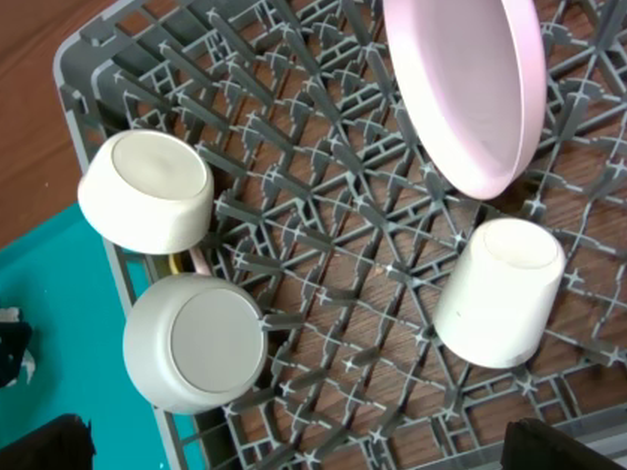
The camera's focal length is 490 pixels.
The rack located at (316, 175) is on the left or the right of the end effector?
right
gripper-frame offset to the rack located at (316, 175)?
Right by 16 mm, then down by 41 mm, then forward by 369 mm
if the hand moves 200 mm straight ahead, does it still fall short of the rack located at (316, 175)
Yes
